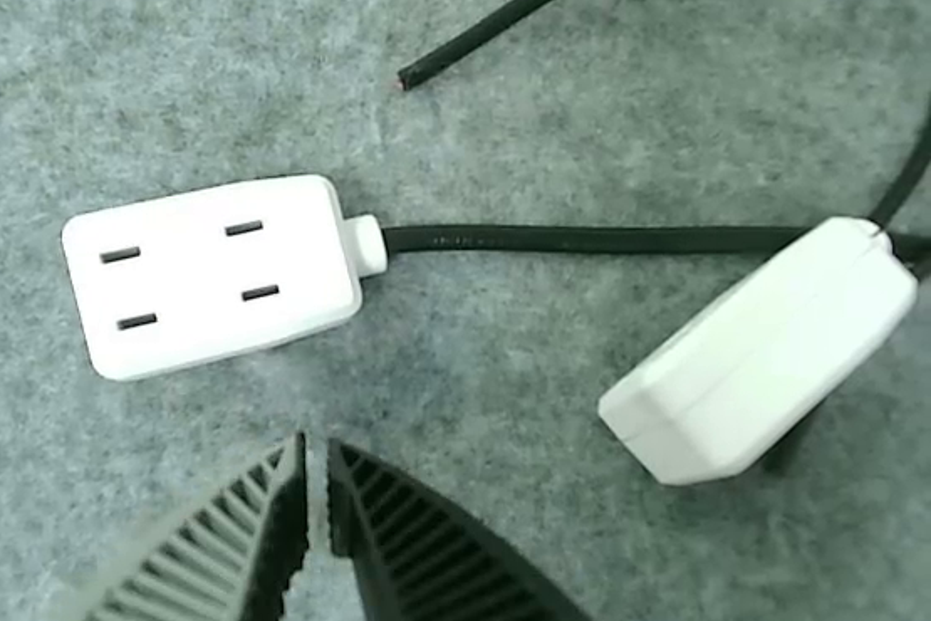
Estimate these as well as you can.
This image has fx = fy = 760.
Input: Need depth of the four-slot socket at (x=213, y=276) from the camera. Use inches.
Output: 5.3 inches.
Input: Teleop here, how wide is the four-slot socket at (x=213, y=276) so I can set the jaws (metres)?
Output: 0.030 metres.
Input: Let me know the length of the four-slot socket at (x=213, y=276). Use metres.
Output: 0.056 metres.
